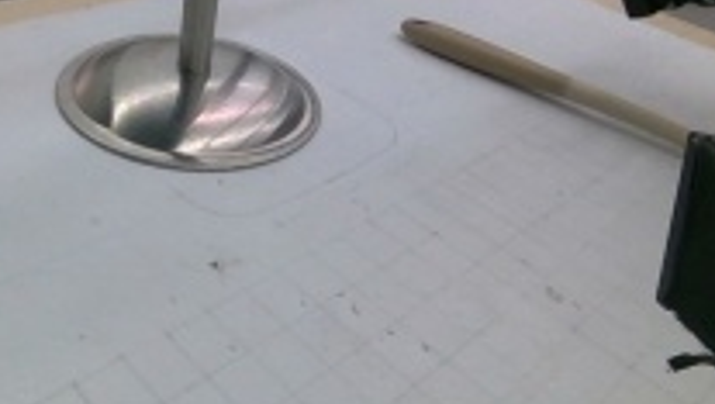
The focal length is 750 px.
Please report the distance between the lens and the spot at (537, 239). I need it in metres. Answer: Somewhere near 0.38 metres.
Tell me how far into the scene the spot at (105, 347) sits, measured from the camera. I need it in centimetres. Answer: Estimated at 26 centimetres.
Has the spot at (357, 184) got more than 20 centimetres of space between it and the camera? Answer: Yes
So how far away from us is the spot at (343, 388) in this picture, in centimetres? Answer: Looks like 28 centimetres.
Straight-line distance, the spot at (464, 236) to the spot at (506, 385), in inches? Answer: It's about 3 inches.
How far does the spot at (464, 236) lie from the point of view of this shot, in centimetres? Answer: Somewhere near 37 centimetres.
